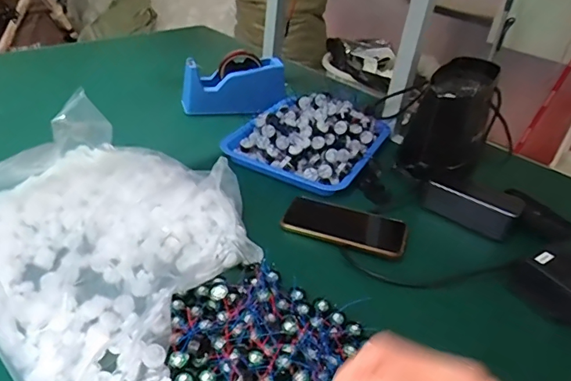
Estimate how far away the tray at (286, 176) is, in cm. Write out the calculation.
Edges: (220, 148), (389, 130)
Physical size across the line of sight ≈ 29.2 cm
Size in the image = √((389 − 220)² + (148 − 130)²) = 170 px
Focal length ≈ 460 px
Distance from the camera = focal length × physical size ÷ size in the image = 460 × 29.2 ÷ 170 = 79.0 cm
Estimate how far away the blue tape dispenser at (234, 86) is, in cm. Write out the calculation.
Edges: (182, 86), (285, 86)
Physical size across the line of sight ≈ 20.4 cm
Size in the image = 285 − 182 = 103 px
Distance from the camera = focal length × physical size ÷ size in the image = 460 × 20.4 ÷ 103 = 91.1 cm
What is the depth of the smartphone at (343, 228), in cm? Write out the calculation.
Edges: (285, 211), (406, 243)
Physical size across the line of sight ≈ 17.1 cm
Size in the image = √((406 − 285)² + (243 − 211)²) = 125 px
Distance from the camera = focal length × physical size ÷ size in the image = 460 × 17.1 ÷ 125 = 62.9 cm
